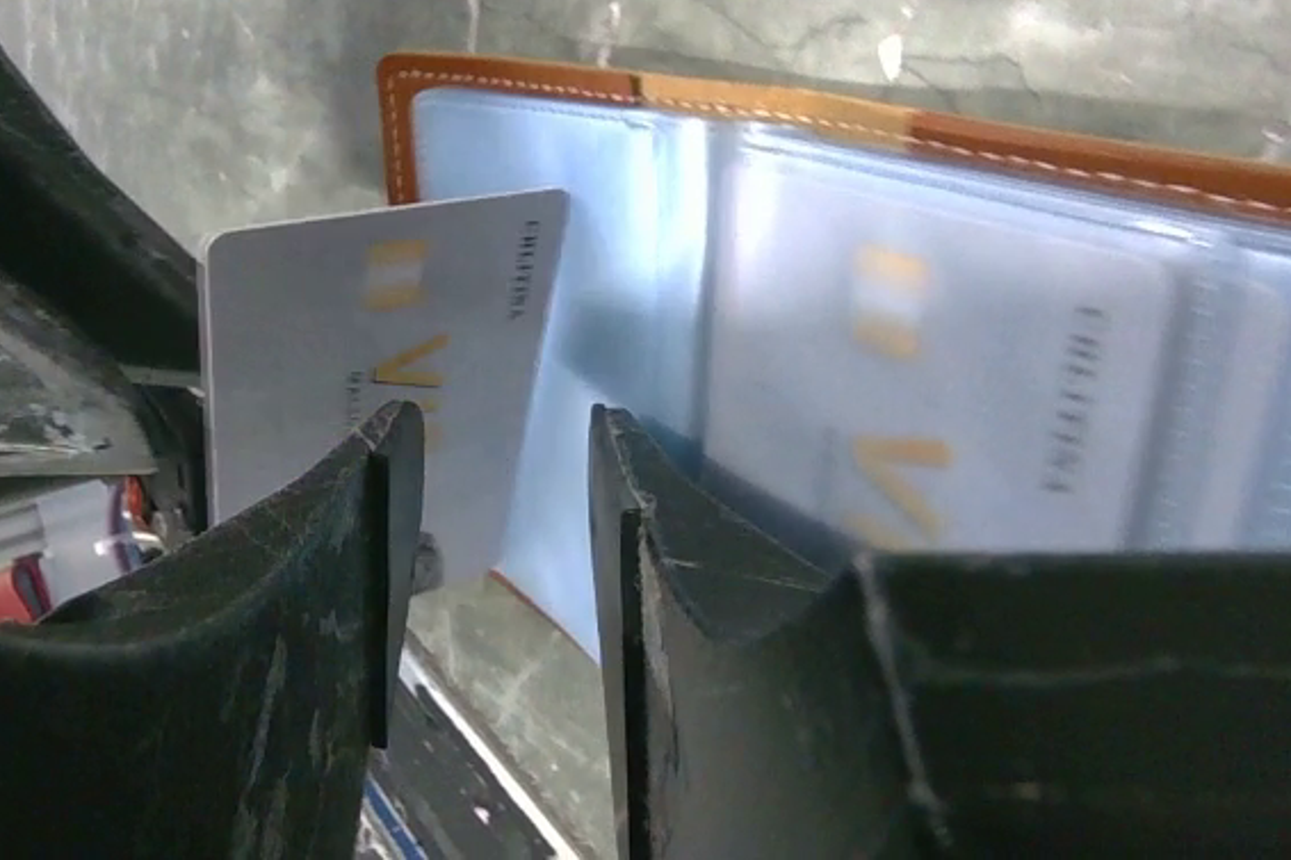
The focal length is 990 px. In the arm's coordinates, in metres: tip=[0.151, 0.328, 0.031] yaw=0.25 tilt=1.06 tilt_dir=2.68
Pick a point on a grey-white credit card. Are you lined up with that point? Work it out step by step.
Grey-white credit card: at (372, 306)
Going straight down, the gripper lands at: (624, 398)
Offset right in the picture ≈ -0.005 m
Offset up in the picture ≈ 0.021 m
Picture right, in the arm's axes = (cos(yaw), sin(yaw)) = (cos(0.25), sin(0.25)) = (0.969, 0.247)
Picture up, in the arm's axes = (-sin(yaw), cos(yaw)) = (-0.247, 0.969)
Move = offset right × picture right + offset up × picture up = -0.005 × (0.969, 0.247) + 0.021 × (-0.247, 0.969) = (-0.010, 0.019) m
Target = tip + move = (0.151, 0.328) + (-0.010, 0.019) = (0.141, 0.347) m
Distance to move = √((-0.010)² + 0.019²) = 0.021 m
Lined up (within 0.02 m)? 0.021 ≥ 0.02, so no
